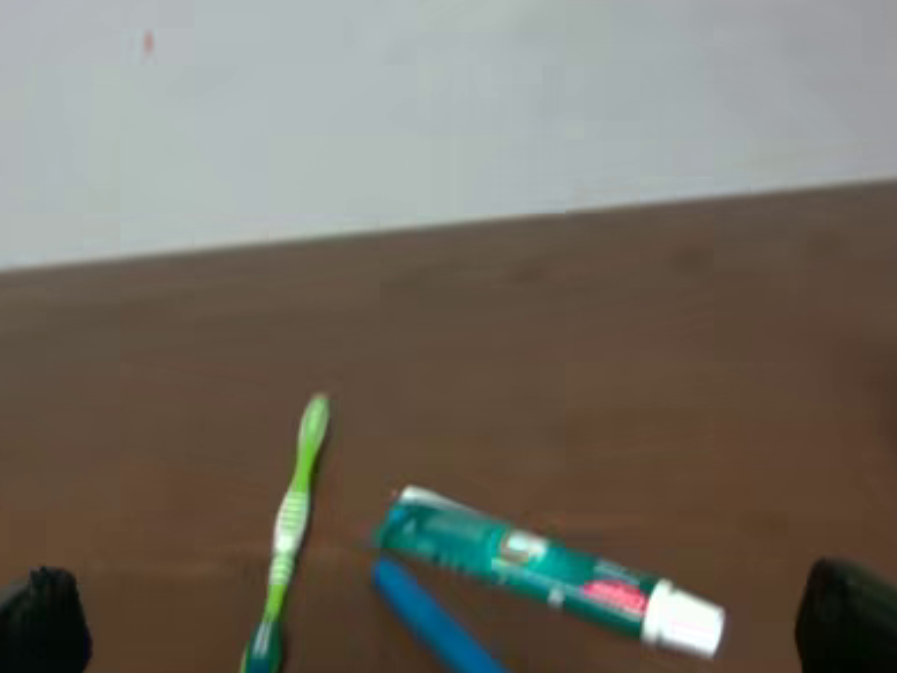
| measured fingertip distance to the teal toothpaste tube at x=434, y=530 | 22 cm. |
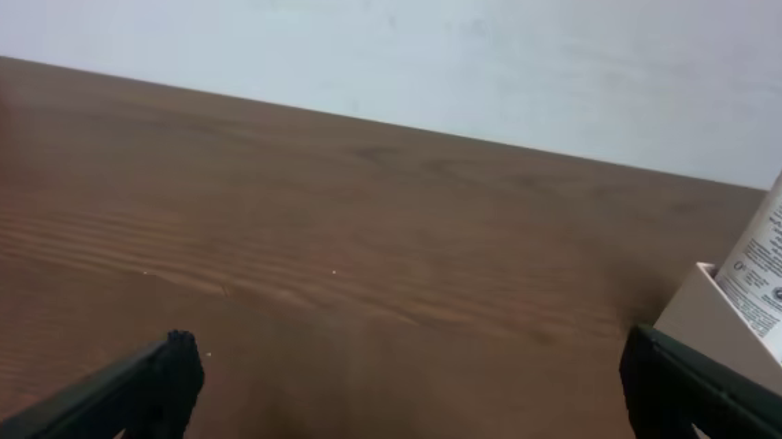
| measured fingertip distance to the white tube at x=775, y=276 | 25 cm. |
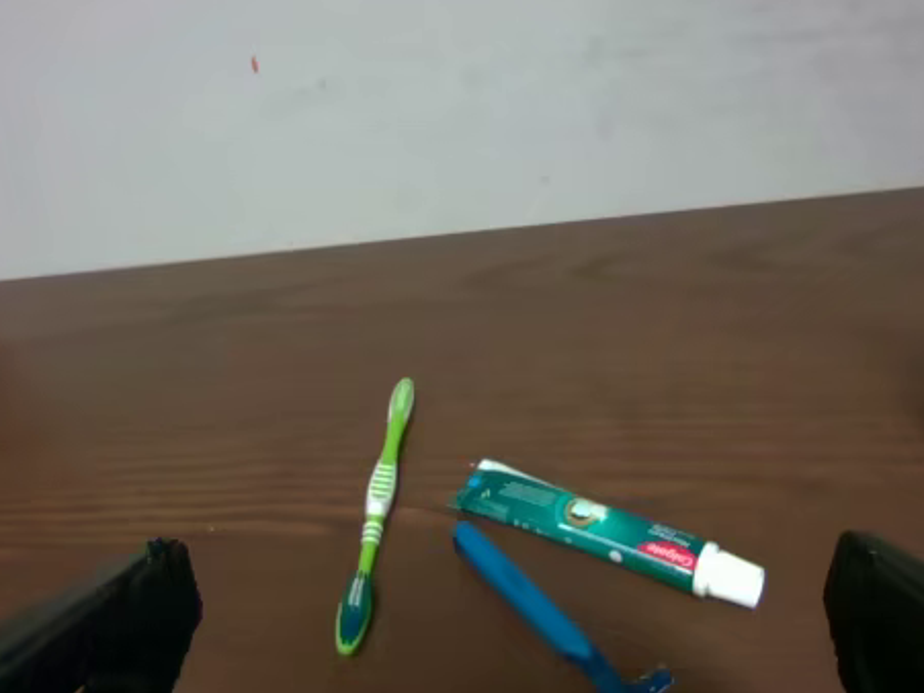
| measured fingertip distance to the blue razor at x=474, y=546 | 21 cm. |
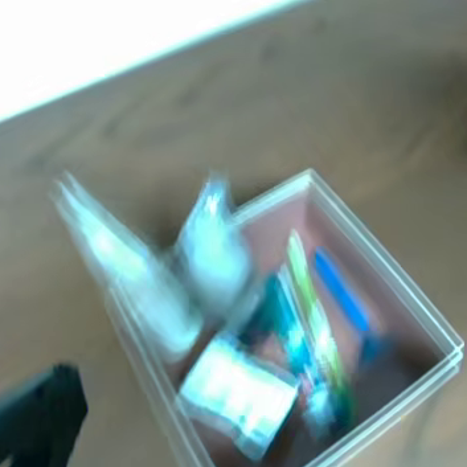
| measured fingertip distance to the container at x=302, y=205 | 32 cm. |
